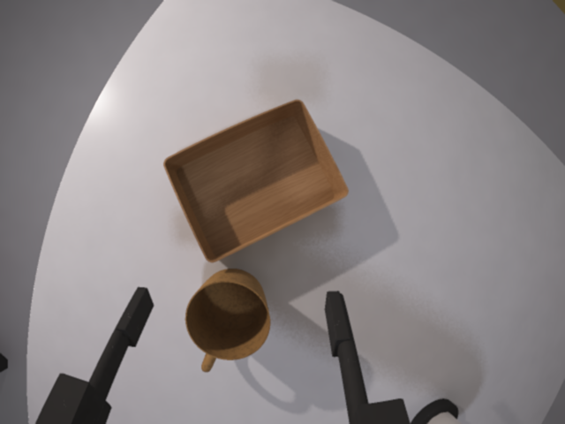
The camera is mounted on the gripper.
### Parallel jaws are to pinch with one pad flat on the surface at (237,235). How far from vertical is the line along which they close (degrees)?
0 deg.

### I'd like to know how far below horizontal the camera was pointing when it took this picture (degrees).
83 deg.

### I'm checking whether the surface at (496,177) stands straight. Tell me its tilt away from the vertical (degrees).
90 deg.

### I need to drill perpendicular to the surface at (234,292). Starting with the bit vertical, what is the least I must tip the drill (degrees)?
0 deg.

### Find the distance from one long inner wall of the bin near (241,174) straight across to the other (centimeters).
10.9 centimetres.

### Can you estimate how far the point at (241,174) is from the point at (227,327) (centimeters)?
17.4 centimetres.

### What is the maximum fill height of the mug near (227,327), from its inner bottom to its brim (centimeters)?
7.5 centimetres.

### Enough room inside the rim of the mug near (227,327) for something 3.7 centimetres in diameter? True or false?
True.

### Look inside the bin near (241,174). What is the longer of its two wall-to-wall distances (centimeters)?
15.2 centimetres.

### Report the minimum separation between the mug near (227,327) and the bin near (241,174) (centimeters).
1.3 centimetres.

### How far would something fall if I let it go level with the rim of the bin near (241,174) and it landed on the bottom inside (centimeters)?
4.4 centimetres.

